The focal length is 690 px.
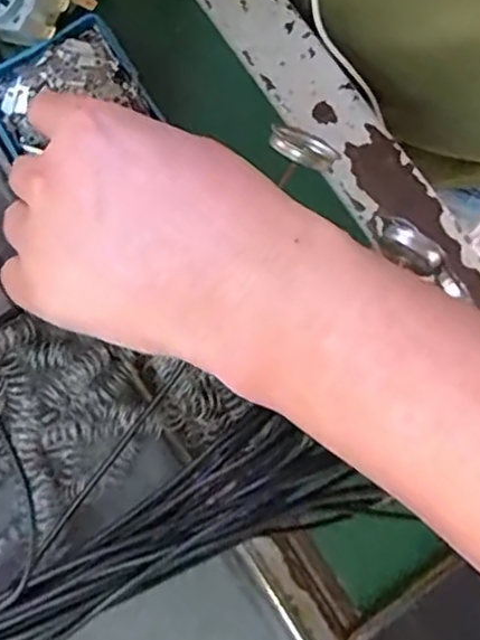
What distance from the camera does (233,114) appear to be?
0.342m

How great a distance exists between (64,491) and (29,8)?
0.212 meters

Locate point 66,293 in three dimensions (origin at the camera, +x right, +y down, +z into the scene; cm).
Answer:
(-5.7, -1.0, 22.8)

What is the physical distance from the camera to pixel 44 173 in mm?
227

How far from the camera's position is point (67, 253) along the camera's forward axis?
22.3 centimetres

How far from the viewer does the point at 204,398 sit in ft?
1.022

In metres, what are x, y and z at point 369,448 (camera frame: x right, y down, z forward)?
(0.032, 0.030, 0.196)

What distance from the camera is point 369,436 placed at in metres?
0.195

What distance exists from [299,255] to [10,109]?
0.180 m

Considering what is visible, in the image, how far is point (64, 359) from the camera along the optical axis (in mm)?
292

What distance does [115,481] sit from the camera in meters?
0.298

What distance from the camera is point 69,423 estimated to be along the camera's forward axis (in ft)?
0.963

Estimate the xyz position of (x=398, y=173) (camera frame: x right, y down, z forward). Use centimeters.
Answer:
(7.7, -7.3, 34.1)

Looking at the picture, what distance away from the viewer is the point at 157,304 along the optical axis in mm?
209
